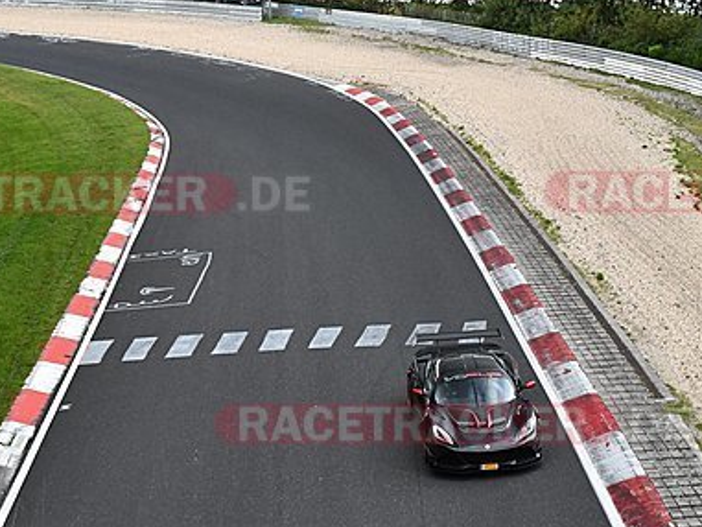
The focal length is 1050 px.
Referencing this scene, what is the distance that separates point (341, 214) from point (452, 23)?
26.4 meters

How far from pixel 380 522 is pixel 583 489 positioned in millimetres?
2607

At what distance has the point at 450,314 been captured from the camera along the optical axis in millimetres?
17975

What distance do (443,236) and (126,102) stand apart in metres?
17.0

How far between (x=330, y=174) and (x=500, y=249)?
670 centimetres

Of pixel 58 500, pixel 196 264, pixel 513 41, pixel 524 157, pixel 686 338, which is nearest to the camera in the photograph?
pixel 58 500

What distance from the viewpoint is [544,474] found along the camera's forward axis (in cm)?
1347

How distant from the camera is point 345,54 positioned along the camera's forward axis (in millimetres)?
42831

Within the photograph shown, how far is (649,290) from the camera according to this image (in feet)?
62.8

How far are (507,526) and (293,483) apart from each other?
2.90 m

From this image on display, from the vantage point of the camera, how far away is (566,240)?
2142 cm

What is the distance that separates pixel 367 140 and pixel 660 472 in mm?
16900

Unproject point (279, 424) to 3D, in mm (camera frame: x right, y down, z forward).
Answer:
(-1003, 2288, 15120)

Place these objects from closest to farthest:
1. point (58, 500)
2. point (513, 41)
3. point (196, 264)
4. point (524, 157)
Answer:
point (58, 500), point (196, 264), point (524, 157), point (513, 41)

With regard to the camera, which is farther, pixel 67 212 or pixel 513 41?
pixel 513 41

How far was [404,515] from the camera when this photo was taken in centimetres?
1287

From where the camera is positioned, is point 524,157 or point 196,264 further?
point 524,157

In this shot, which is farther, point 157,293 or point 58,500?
point 157,293

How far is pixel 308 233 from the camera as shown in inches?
875

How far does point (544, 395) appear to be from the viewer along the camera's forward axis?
15.3 meters

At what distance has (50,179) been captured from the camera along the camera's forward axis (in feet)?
86.3

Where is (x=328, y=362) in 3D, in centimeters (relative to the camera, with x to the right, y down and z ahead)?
(-33, 155, 1671)

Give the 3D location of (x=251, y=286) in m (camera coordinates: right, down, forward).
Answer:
(-1.83, 0.42, 19.79)
